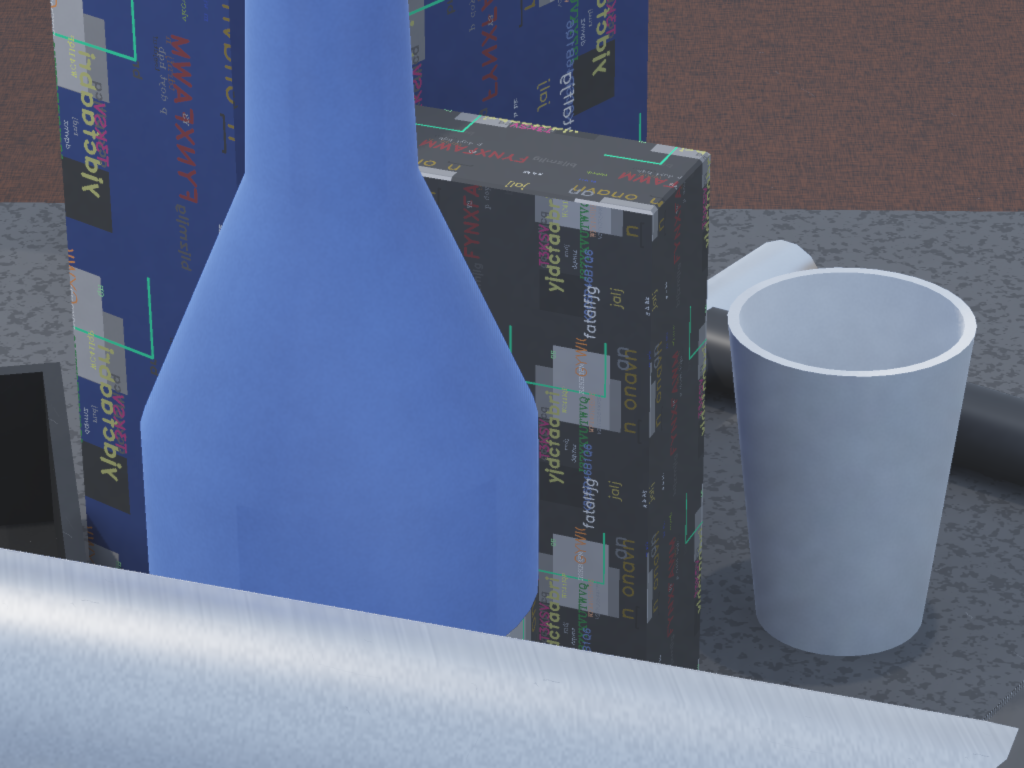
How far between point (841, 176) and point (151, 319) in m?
2.35

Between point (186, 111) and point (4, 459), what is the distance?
0.19 m

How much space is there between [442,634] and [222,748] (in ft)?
0.15

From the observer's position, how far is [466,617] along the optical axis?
0.66 m

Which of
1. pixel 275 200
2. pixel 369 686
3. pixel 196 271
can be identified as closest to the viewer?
pixel 369 686

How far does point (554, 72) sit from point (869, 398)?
0.12m

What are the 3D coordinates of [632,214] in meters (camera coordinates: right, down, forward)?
(0.028, -0.039, 0.799)

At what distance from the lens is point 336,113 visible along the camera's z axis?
0.62 meters

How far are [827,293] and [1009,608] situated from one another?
0.10 m

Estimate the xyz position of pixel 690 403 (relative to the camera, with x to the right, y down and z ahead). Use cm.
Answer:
(4.3, 0.5, 84.8)

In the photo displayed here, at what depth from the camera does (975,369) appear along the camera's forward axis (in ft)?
3.60

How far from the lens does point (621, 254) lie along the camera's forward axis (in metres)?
0.81

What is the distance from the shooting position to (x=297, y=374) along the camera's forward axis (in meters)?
0.63

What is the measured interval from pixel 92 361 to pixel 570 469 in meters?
0.14

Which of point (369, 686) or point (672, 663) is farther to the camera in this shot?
point (672, 663)

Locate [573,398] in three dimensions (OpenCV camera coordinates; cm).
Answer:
(1.5, 0.3, 82.7)

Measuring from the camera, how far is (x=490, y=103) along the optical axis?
904 millimetres

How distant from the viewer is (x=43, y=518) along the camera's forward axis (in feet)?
3.30

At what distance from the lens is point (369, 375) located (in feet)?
2.08

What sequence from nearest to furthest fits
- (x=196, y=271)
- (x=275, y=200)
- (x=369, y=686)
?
(x=369, y=686), (x=275, y=200), (x=196, y=271)

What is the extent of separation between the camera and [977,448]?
102.1 centimetres

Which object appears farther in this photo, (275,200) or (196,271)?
(196,271)

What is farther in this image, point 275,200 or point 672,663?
point 672,663
